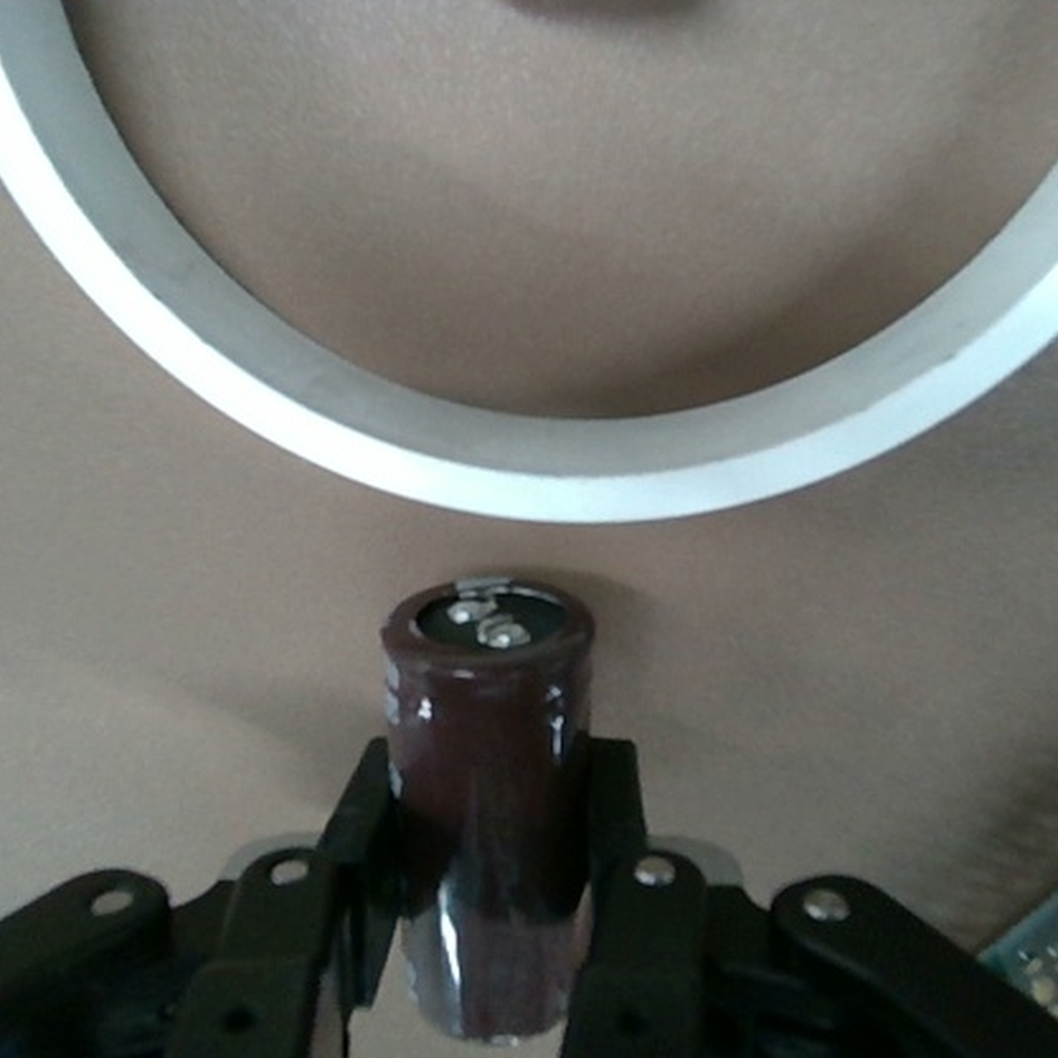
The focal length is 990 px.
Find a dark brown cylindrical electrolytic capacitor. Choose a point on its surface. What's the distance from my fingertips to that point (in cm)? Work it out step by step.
Where the fingertips would meet: at (497, 831), depth: about 16.4 cm
Dark brown cylindrical electrolytic capacitor: at (485, 653), depth: about 13.8 cm
Ahead = object depth - fingertip depth = 13.8 - 16.4 = -2.6 cm
Right of the fingertips: about 0.0 cm
Down from the fingertips: about -3.5 cm
Total distance = sqrt(ahead^2 + right^2 + down^2) = sqrt((-2.6)^2 + 0.0^2 + (-3.5)^2) = 4.4 cm
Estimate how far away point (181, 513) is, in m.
0.16
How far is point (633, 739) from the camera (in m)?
0.17
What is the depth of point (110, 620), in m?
0.17
